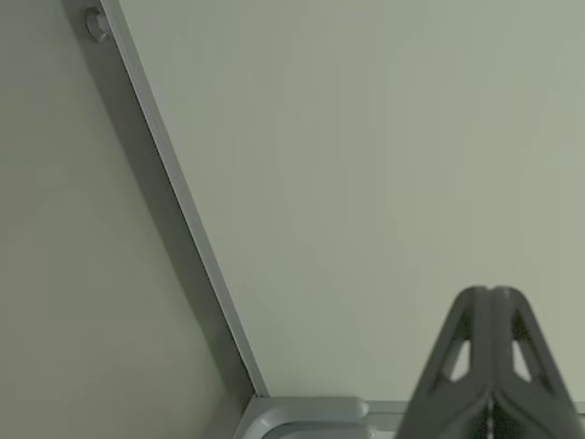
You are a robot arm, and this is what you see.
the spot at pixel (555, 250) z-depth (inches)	26.2
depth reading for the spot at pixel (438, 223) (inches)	27.7
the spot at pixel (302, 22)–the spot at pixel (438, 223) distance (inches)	10.6
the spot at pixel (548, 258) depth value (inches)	26.6
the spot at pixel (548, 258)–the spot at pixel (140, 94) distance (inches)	20.2
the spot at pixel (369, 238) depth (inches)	29.4
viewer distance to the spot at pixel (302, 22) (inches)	25.5
